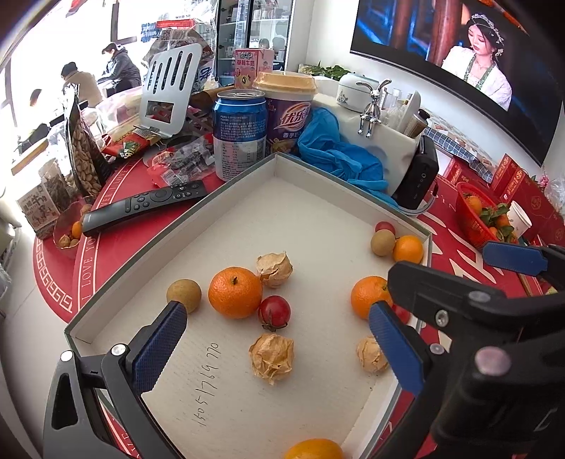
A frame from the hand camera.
Weighing the brown longan near (x=183, y=295) against the shallow white tray near (x=248, y=169) for camera distance, the nearer is the brown longan.
Going straight from the brown longan near (x=183, y=295) to the shallow white tray near (x=248, y=169) covers 0.146 m.
distance from point (x=169, y=106) to the red cherry tomato near (x=275, y=311) is roughly 0.290 m
Measured from the camera, the red cherry tomato near (x=275, y=311) is 0.140 m away.
The estimated depth of point (x=445, y=232) from the camera is 0.259 m.
From the viewpoint of this photo, point (x=100, y=154) is 0.259 m away.
Point (x=381, y=393) has a depth from the camera of 0.112 m.
Point (x=169, y=106) sits 0.230 m from the camera.
